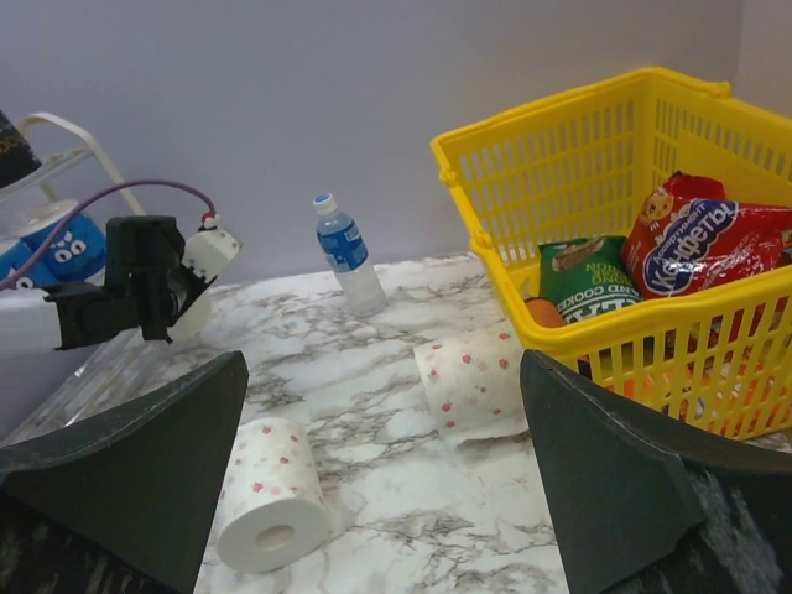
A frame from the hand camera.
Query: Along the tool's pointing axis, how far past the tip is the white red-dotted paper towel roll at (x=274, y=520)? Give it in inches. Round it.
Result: 2
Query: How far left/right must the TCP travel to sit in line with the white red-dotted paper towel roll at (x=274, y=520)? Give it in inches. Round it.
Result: 4 to the left
